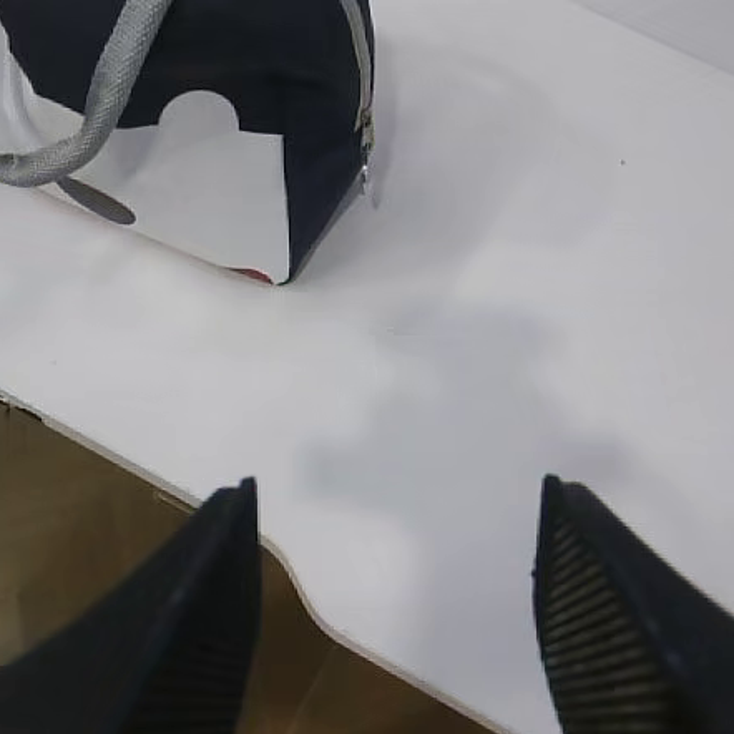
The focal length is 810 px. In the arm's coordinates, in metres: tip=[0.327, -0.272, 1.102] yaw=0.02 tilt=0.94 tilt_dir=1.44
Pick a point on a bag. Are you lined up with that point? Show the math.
Bag: pixel (241, 181)
Going straight down, the gripper lands at: (257, 732)
Error right in the picture ≈ -0.032 m
Error up in the picture ≈ 0.271 m
Picture right, in the arm's axes = (cos(yaw), sin(yaw)) = (cos(0.02), sin(0.02)) = (1.000, 0.020)
Picture up, in the arm's axes = (-sin(yaw), cos(yaw)) = (-0.020, 1.000)
Move = error right × picture right + error up × picture up = -0.032 × (1.000, 0.020) + 0.271 × (-0.020, 1.000) = (-0.037, 0.270) m
Goal = tip + move = (0.327, -0.272) + (-0.037, 0.270) = (0.290, -0.002) m
Length of the move = √((-0.037)² + 0.270²) = 0.273 m
Lined up (within 0.02 m)? 0.273 ≥ 0.02, so no
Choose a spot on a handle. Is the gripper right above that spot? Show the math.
Handle: pixel (42, 166)
Going straight down, the gripper lands at: (257, 732)
Error right in the picture ≈ -0.120 m
Error up in the picture ≈ 0.232 m
Picture right, in the arm's axes = (cos(yaw), sin(yaw)) = (cos(0.02), sin(0.02)) = (1.000, 0.020)
Picture up, in the arm's axes = (-sin(yaw), cos(yaw)) = (-0.020, 1.000)
Move = error right × picture right + error up × picture up = -0.120 × (1.000, 0.020) + 0.232 × (-0.020, 1.000) = (-0.125, 0.230) m
Goal = tip + move = (0.327, -0.272) + (-0.125, 0.230) = (0.202, -0.042) m
Length of the move = √((-0.125)² + 0.230²) = 0.262 m
Lined up (within 0.02 m)? 0.262 ≥ 0.02, so no
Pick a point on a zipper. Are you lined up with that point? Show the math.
Zipper: pixel (362, 108)
Going straight down, the gripper lands at: (257, 732)
Error right in the picture ≈ 0.030 m
Error up in the picture ≈ 0.303 m
Picture right, in the arm's axes = (cos(yaw), sin(yaw)) = (cos(0.02), sin(0.02)) = (1.000, 0.020)
Picture up, in the arm's axes = (-sin(yaw), cos(yaw)) = (-0.020, 1.000)
Move = error right × picture right + error up × picture up = 0.030 × (1.000, 0.020) + 0.303 × (-0.020, 1.000) = (0.024, 0.304) m
Goal = tip + move = (0.327, -0.272) + (0.024, 0.304) = (0.351, 0.032) m
Length of the move = √(0.024² + 0.304²) = 0.305 m
Lined up (within 0.02 m)? 0.305 ≥ 0.02, so no
